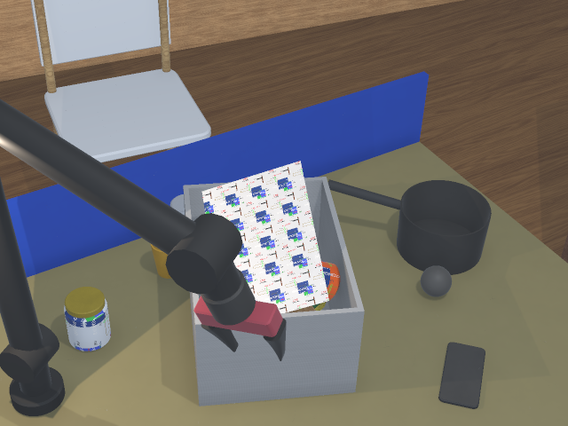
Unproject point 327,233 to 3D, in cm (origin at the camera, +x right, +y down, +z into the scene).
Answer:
(8.9, 4.3, 193.4)

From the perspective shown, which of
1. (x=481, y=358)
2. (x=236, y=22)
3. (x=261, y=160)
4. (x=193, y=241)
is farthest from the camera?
(x=236, y=22)

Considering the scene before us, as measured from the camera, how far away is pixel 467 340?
6.255 ft

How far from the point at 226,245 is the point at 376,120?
1179mm

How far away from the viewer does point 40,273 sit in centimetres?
202.7

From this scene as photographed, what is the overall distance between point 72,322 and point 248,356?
36.8 centimetres

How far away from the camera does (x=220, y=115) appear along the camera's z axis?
3730 mm

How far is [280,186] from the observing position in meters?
1.82

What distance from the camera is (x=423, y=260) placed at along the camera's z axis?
6.710 feet

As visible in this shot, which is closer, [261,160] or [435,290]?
[435,290]

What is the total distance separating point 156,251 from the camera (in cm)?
197.0

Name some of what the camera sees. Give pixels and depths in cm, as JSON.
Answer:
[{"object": "ball", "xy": [436, 280], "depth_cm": 196.0}]

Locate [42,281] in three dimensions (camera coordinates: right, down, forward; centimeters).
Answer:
(-52.1, 14.8, 200.7)

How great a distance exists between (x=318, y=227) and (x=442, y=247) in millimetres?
271

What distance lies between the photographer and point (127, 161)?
136.84 inches

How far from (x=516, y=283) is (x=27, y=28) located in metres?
2.51

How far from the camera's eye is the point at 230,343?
143.1 centimetres

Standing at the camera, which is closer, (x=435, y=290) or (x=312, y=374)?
(x=312, y=374)
